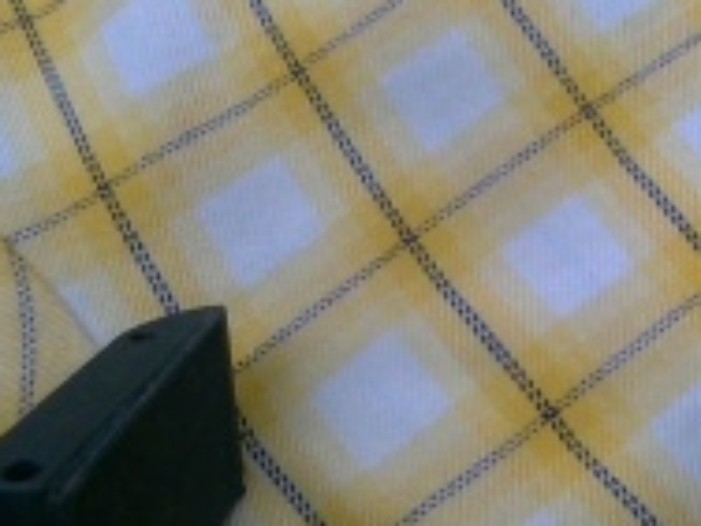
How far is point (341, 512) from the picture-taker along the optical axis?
3.68 inches

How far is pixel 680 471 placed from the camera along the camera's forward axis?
0.089 meters

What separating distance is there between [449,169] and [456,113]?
16mm

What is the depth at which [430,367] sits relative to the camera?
9.9 cm

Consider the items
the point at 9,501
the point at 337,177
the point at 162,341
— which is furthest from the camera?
the point at 337,177

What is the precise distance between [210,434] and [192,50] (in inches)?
2.39

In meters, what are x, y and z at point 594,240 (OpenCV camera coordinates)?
(0.032, -0.003, 0.104)

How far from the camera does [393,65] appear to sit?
0.134 metres

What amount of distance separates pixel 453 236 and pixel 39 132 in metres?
0.059

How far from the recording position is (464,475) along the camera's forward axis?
0.093 meters

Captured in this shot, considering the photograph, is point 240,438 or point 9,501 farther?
point 240,438

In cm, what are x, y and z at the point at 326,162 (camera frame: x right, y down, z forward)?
(-0.3, -1.4, 11.4)

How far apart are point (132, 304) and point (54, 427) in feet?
0.114

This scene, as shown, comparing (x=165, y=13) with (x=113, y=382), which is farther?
(x=165, y=13)

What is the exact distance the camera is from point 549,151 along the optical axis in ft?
0.413

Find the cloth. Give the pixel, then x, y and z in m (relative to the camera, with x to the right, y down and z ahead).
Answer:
(561, 95), at (0.034, -0.027, 0.129)

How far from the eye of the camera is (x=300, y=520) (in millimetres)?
94

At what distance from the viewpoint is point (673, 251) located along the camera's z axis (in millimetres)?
101
